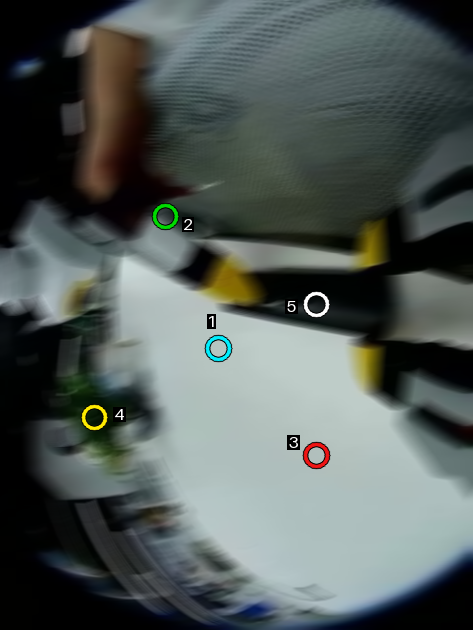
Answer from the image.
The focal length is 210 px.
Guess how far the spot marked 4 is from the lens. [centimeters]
40.4cm
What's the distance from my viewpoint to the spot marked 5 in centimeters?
13.5cm
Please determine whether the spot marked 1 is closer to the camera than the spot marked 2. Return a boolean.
False
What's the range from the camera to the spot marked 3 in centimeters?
14.4cm
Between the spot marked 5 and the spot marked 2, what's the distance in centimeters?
11.1cm
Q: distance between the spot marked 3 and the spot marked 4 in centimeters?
60.6cm
